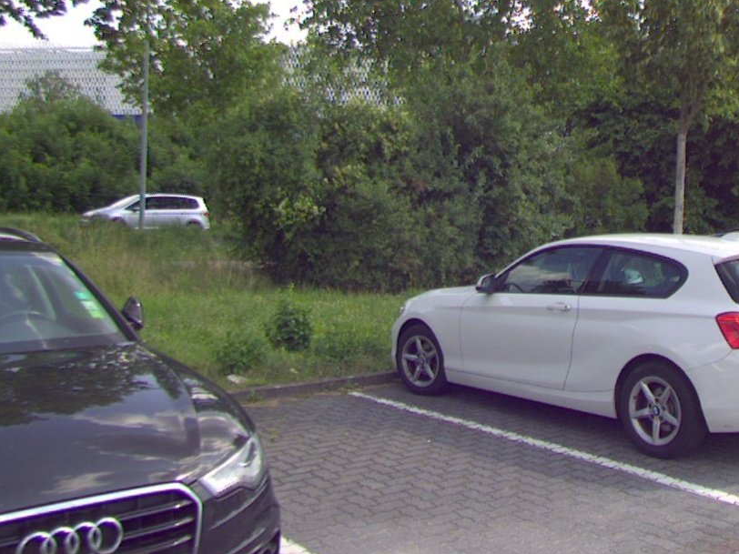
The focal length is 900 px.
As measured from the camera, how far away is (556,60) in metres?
25.1

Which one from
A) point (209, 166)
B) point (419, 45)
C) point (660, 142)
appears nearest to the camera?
point (209, 166)

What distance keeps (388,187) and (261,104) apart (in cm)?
268

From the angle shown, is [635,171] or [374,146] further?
[635,171]

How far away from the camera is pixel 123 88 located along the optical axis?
41.4m

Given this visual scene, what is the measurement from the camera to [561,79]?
25150 mm

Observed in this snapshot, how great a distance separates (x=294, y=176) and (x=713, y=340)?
9605 mm

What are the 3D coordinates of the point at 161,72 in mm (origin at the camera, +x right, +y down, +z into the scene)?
(-9193, -8863, 41847)

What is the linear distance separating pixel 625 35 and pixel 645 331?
14.3ft

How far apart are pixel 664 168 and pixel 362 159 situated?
26.9 ft

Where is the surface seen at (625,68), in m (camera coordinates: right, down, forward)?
(2.89, -2.25, 9.80)

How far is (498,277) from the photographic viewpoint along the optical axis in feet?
23.7

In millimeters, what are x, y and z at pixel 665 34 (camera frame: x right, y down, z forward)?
(3003, -2367, 8764)

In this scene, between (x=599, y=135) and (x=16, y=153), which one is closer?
(x=599, y=135)

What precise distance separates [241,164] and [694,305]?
9784 mm

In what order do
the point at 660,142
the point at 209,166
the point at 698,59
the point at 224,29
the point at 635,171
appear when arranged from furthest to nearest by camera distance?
1. the point at 224,29
2. the point at 635,171
3. the point at 660,142
4. the point at 209,166
5. the point at 698,59

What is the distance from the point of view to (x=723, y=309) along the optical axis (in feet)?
18.1

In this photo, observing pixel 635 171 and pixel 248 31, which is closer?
pixel 635 171

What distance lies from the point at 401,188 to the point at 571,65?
11940mm

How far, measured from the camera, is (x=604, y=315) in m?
6.24

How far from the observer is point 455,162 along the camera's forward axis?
1559 centimetres

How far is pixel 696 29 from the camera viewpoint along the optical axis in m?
7.71

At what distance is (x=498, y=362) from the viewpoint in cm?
720
